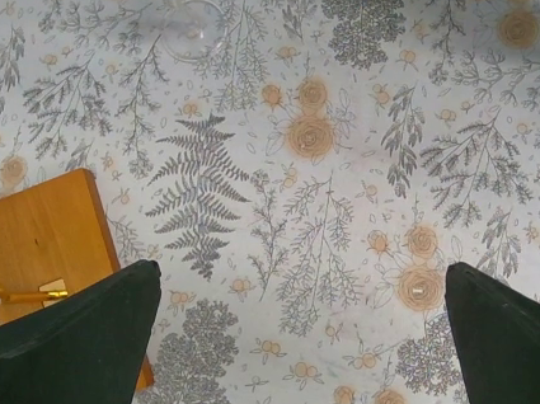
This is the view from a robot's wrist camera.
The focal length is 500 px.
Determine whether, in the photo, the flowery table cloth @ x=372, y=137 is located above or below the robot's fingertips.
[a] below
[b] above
b
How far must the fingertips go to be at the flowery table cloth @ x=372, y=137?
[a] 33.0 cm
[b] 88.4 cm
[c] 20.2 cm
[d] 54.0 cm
a
